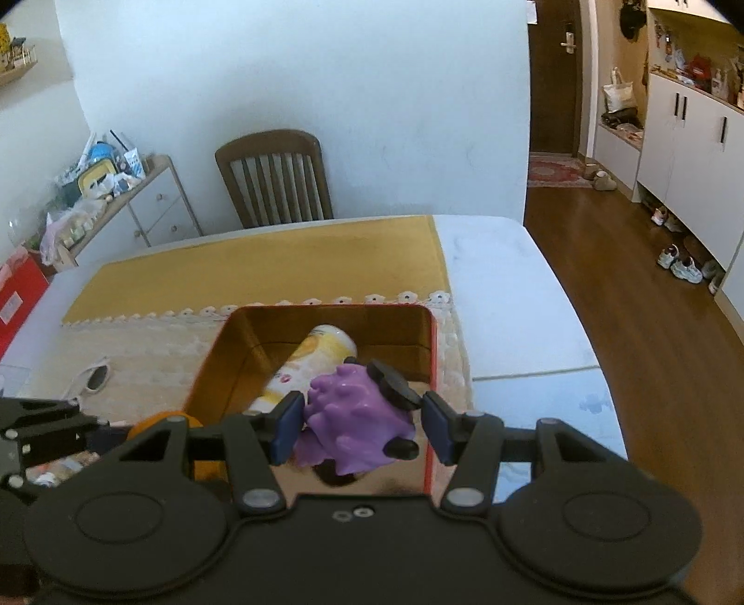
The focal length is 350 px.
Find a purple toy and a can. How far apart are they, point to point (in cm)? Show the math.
Purple toy: pixel (353, 419), depth: about 12.9 cm
Can: pixel (309, 367), depth: about 26.1 cm
Gap in the image plane: about 3.8 cm
Depth gap = 26.1 - 12.9 = 13.2 cm
Straight-line distance = sqrt(gap in the image plane^2 + depth gap^2) = sqrt(3.8^2 + 13.2^2) = 13.7 cm
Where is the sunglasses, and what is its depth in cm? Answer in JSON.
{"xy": [93, 379], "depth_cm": 35.3}
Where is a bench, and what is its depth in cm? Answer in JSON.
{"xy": [502, 288], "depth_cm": 36.4}
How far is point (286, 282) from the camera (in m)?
0.423
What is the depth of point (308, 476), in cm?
24.9
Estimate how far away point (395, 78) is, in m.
0.881
